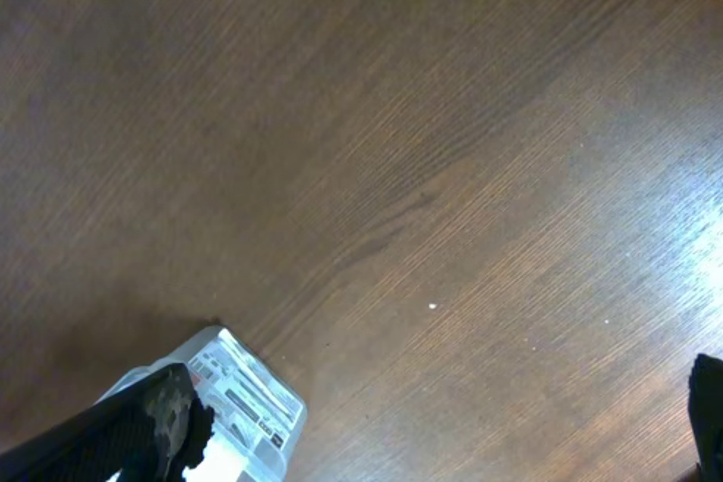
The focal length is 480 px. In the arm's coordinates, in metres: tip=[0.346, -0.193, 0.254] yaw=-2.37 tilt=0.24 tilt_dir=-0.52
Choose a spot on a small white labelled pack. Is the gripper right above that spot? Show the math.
Small white labelled pack: at (244, 403)
Going straight down, the gripper lands at: (449, 194)
Error right in the image ≈ -0.147 m
Error up in the image ≈ -0.151 m
Image right, in the arm's axes = (cos(yaw), sin(yaw)) = (cos(-2.37), sin(-2.37)) = (-0.717, -0.697)
Image up, in the arm's axes = (-sin(yaw), cos(yaw)) = (0.697, -0.717)
Move = error right * image right + error up * image up = -0.147 * (-0.717, -0.697) + (-0.151) * (0.697, -0.717) = (0.000, 0.211) m
New position = tip + move = (0.346, -0.193) + (0.000, 0.211) = (0.346, 0.018) m
Length of the move = sqrt(0.000^2 + 0.211^2) = 0.211 m
Lined up (within 0.02 m)? 0.211 >= 0.02, so no
